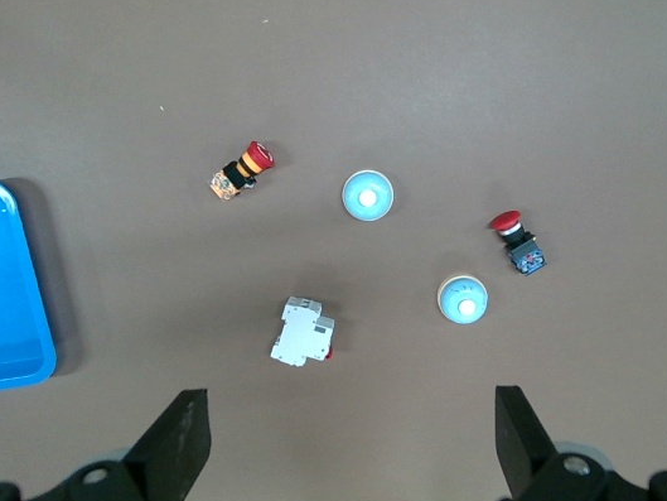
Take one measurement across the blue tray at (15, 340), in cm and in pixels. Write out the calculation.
Physical span ≈ 23.3 cm
Edges: (16, 203), (16, 386)
Apparent span = 386 − 203 = 183 px
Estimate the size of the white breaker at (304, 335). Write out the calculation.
Physical span ≈ 8.2 cm
Edges: (296, 365), (315, 302)
Apparent span = √((315 − 296)² + (365 − 302)²) = 66 px
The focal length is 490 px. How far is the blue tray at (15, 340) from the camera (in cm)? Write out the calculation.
Depth = focal length × physical span ÷ apparent span = 490 × 23.3 ÷ 183 = 62.4 cm
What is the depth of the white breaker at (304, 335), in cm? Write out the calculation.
Depth = focal length × physical span ÷ apparent span = 490 × 8.2 ÷ 66 = 60.9 cm
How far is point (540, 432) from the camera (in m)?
0.120
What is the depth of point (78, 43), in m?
0.587
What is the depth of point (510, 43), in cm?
59.5
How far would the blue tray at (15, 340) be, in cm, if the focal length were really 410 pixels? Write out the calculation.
Depth = focal length × physical span ÷ apparent span = 410 × 23.3 ÷ 183 = 52.2 cm
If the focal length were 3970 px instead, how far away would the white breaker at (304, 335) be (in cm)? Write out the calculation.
Depth = focal length × physical span ÷ apparent span = 3970 × 8.2 ÷ 66 = 493.2 cm
